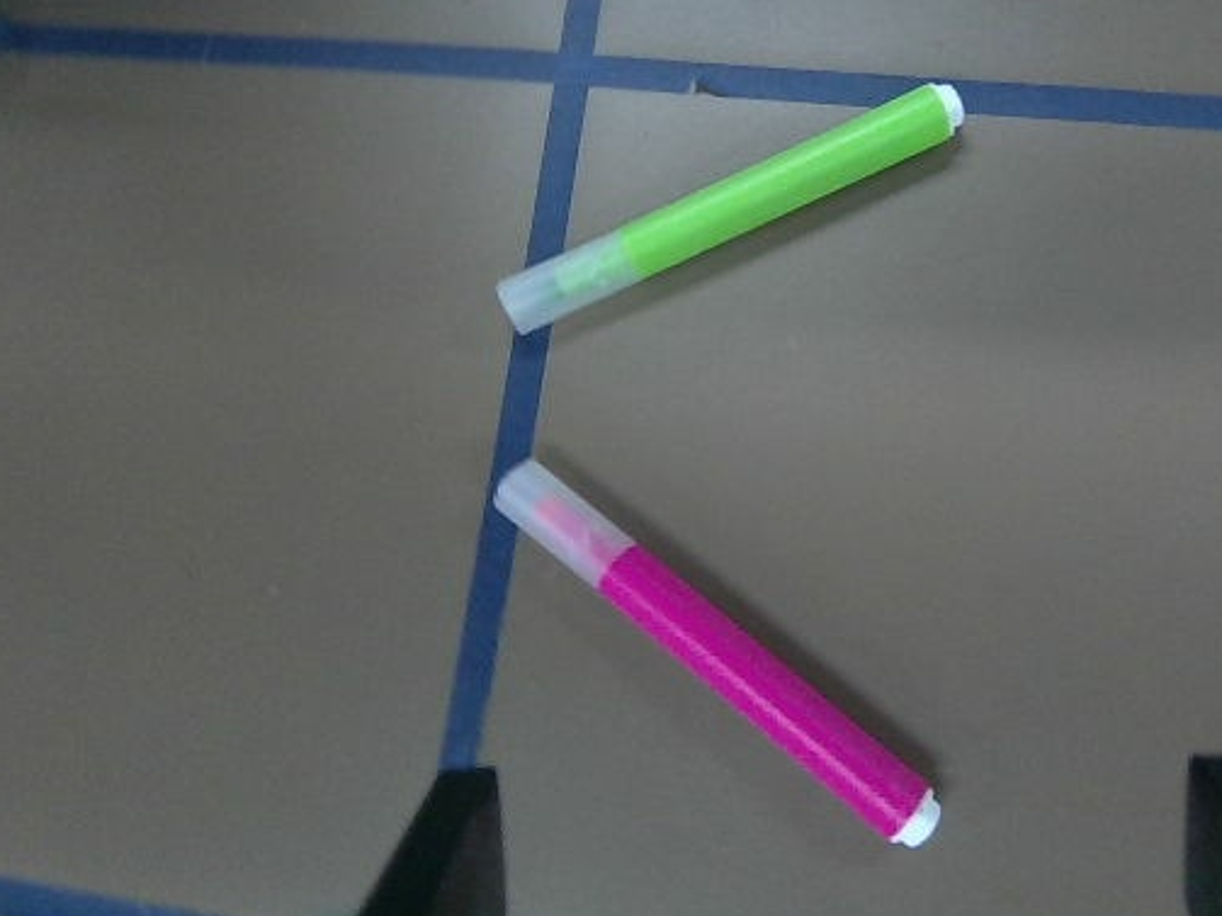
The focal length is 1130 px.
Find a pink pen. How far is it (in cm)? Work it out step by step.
Location: (858, 771)
Edges: (505, 476), (932, 832)
Size in pixels = sqrt((932 - 505)^2 + (832 - 476)^2) = 556 px
Actual size: about 13.5 cm
Depth = focal length * actual size / size in pixels = 1130 * 13.5 / 556 = 27.4 cm
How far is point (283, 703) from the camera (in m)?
0.289
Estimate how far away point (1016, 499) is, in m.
0.286
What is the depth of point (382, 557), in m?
0.296
